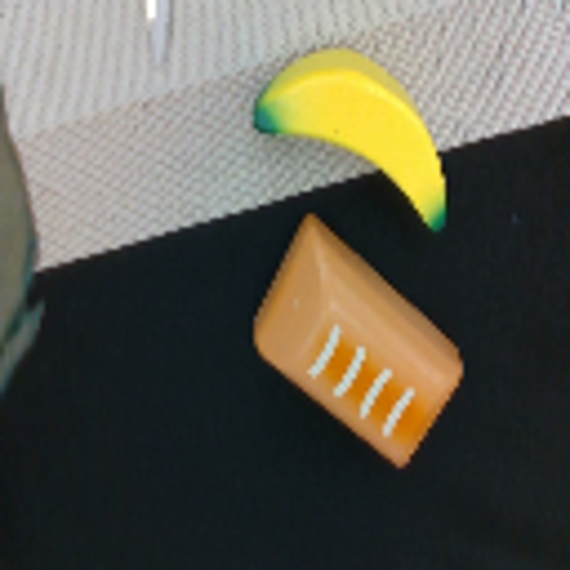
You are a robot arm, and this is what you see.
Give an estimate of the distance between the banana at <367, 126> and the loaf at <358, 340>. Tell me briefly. My estimate is 0.065 metres.
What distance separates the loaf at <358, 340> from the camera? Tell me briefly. Its depth is about 0.222 metres.
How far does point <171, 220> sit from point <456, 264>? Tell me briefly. Straight line: 0.126 metres.
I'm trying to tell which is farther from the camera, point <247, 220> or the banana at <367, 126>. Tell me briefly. Point <247, 220>, I'd say.
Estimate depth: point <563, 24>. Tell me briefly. Looks like 0.205 metres.
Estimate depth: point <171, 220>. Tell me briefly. Roughly 0.235 metres from the viewpoint.
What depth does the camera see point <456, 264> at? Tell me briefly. It's about 0.240 metres away.
